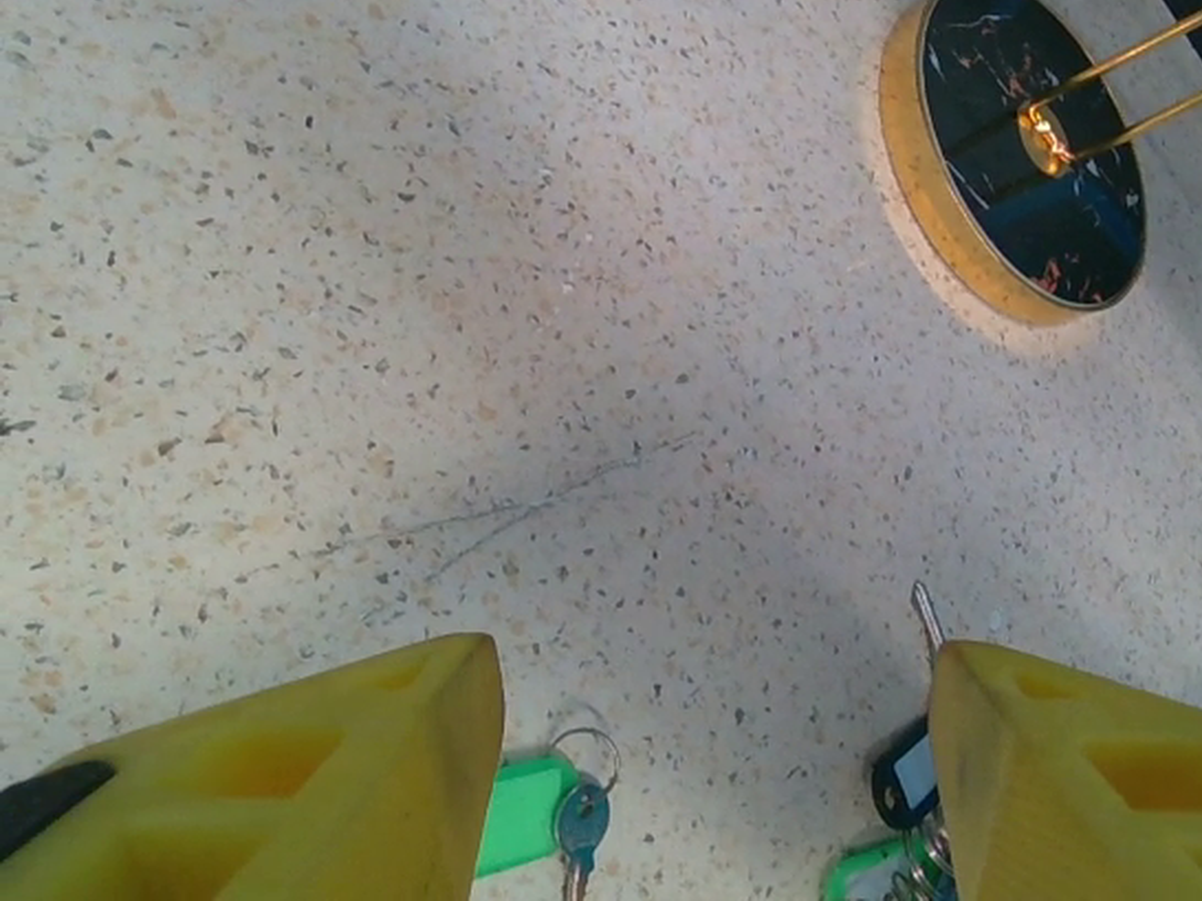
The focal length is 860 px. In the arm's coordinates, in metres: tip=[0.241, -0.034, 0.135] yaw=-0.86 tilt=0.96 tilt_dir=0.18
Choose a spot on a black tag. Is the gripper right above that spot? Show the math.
Black tag: at (903, 774)
Spot straight below the gripper: (387, 660)
Gap right in the picture: about 0.154 m
Gap up in the picture: about -0.033 m
Picture right, in the arm's axes = (cos(yaw), sin(yaw)) = (cos(-0.86), sin(-0.86)) = (0.652, -0.758)
Picture up, in the arm's axes = (-sin(yaw), cos(yaw)) = (0.758, 0.652)
Move = gap right * picture right + gap up * picture up = 0.154 * (0.652, -0.758) + (-0.033) * (0.758, 0.652) = (0.075, -0.138) m
New position = tip + move = (0.241, -0.034) + (0.075, -0.138) = (0.316, -0.172) m
Length of the move = sqrt(0.075^2 + (-0.138)^2) = 0.157 m
Lined up (within 0.02 m)? 0.157 >= 0.02, so no
